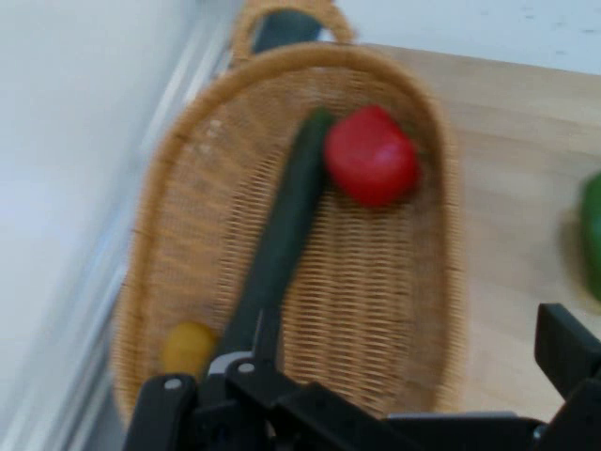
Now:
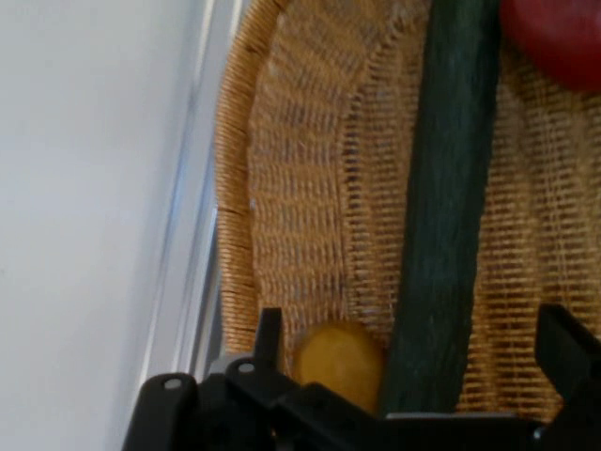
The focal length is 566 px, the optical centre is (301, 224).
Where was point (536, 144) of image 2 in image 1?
[339, 235]
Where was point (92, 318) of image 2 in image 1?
[15, 310]
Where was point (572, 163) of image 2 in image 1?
[357, 250]
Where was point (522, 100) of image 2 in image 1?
[338, 207]
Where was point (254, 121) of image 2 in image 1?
[171, 182]
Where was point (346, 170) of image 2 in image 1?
[228, 230]
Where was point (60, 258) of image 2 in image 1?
[5, 257]
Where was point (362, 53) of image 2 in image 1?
[255, 158]
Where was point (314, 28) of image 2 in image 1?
[224, 134]
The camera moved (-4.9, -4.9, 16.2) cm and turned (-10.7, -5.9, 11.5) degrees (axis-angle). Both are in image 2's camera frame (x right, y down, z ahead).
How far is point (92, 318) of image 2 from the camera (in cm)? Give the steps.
Same point in image 1: (15, 310)
Lens distortion: small
Without the rotation = (15, 310) rotated by (10.7, 5.9, -11.5) degrees = (100, 249)
Shift in y = 249 - 318 = -69 px
Pixels from centre = 249 - 224 = 25 px
Depth = (focal length * move down - pixels from centre * move ahead) / shift = (566 * (-4.9) - 25 * 16.2) / (-69) = (-2773.4 - 405) / (-69) = -3178.4 / (-69) = 46.1 cm
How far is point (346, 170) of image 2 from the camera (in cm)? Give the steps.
Same point in image 1: (228, 230)
Lens distortion: small
Without the rotation = (228, 230) rotated by (10.7, 5.9, -11.5) degrees = (278, 133)
Shift in x = 278 - 346 = -68 px
Pixels from centre = 278 - 301 = -23 px
Depth = (focal length * move right - pixels from centre * move ahead) / shift = (566 * (-4.9) - (-23) * 16.2) / (-68) = (-2773.4 - (-372.6)) / (-68) = -2400.8 / (-68) = 35.3 cm
